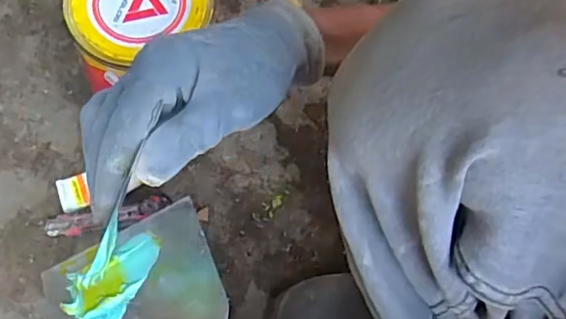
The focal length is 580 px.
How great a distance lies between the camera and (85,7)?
0.572m

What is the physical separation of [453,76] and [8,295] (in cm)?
57.2

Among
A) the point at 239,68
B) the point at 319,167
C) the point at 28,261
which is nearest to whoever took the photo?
the point at 239,68

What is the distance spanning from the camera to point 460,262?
25.2 centimetres

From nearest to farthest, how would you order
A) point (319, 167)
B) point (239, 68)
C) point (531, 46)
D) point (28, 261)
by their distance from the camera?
point (531, 46) → point (239, 68) → point (28, 261) → point (319, 167)

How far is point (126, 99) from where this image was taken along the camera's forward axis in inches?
12.49

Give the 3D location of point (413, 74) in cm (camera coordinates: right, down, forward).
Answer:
(4.9, -3.2, 23.2)

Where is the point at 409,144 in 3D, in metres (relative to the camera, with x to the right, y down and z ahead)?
(0.049, -0.006, 0.238)

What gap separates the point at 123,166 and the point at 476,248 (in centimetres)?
17.9

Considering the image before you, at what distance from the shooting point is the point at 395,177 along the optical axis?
26.0 cm

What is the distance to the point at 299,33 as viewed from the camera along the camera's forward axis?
1.214ft

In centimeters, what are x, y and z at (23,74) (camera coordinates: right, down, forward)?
(-32.8, -10.8, 70.3)

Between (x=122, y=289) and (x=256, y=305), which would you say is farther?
(x=256, y=305)

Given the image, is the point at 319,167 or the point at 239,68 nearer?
the point at 239,68

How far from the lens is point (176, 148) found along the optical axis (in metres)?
0.335

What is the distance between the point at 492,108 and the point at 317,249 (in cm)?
48.4

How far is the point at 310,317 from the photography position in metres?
0.603

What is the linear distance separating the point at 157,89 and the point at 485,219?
0.188m

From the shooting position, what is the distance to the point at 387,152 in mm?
249

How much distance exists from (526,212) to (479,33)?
2.59 inches

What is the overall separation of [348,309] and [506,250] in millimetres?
394

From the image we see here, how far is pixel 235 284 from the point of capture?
650 millimetres
